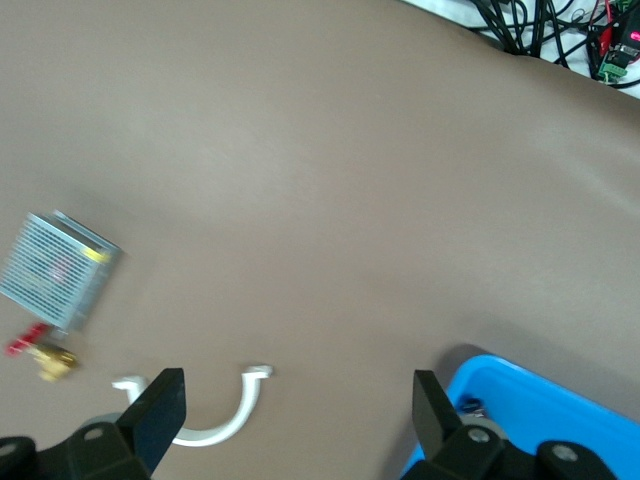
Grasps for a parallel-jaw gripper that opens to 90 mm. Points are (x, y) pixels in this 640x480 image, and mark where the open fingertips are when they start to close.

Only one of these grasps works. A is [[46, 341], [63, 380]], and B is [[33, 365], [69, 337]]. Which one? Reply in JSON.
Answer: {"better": "B", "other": "finger_hits_object"}

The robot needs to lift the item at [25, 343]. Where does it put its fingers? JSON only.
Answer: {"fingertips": [[28, 357], [61, 339]]}

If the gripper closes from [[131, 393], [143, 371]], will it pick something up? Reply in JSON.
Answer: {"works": true}

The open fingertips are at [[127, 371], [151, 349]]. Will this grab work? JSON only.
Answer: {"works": false, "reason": "finger_hits_object"}

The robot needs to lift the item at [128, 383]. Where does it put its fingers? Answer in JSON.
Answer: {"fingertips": [[127, 391], [138, 368]]}

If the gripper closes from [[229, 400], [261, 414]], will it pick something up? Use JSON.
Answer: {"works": true}

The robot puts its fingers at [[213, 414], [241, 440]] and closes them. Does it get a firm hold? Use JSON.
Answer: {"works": true}

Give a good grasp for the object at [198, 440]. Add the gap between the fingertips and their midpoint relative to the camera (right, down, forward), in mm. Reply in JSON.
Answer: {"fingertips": [[231, 405], [250, 424]], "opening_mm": 35, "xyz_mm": [-107, 222, 501]}

